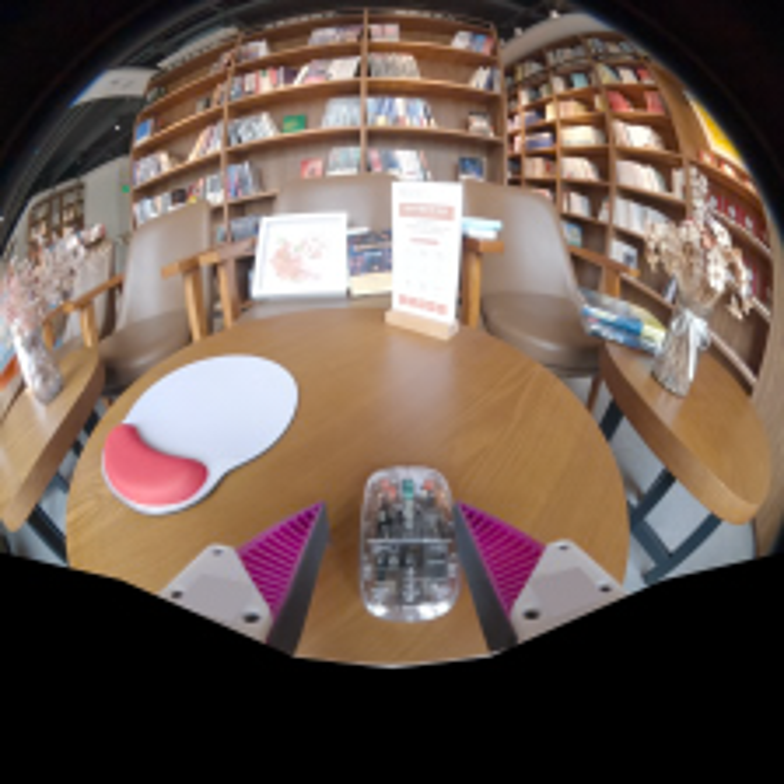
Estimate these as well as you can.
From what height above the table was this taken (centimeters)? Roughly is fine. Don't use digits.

twenty centimetres

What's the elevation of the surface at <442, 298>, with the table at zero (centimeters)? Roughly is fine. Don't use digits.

five centimetres

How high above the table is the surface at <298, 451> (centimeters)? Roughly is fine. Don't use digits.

zero centimetres

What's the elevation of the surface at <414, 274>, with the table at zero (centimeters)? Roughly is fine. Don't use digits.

eight centimetres

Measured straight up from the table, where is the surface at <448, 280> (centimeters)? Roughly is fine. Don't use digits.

eight centimetres

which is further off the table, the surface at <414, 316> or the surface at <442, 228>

the surface at <442, 228>

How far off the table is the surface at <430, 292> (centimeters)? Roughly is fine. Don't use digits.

six centimetres

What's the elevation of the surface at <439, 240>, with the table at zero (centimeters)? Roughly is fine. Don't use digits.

fourteen centimetres

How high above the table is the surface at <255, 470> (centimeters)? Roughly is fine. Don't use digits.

zero centimetres

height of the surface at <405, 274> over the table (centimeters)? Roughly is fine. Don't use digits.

eight centimetres

